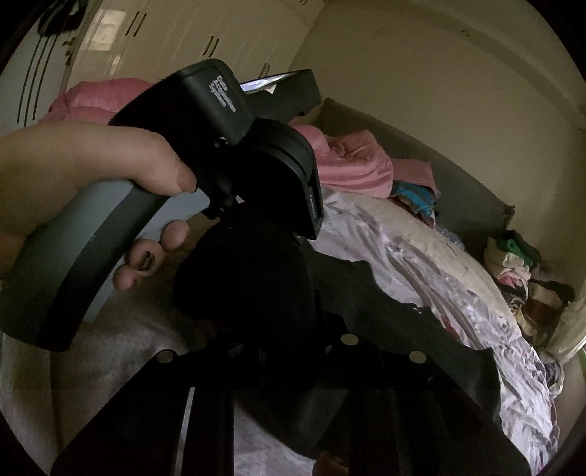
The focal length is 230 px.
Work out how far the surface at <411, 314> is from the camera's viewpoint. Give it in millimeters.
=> 246 millimeters
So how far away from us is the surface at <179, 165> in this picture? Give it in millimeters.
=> 73 millimeters
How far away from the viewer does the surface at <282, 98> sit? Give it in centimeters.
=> 9.8 centimeters
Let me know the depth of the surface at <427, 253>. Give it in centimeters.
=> 74.0 centimeters
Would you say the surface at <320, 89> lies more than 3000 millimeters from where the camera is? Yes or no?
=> no
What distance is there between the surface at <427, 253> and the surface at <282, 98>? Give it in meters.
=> 0.836 meters
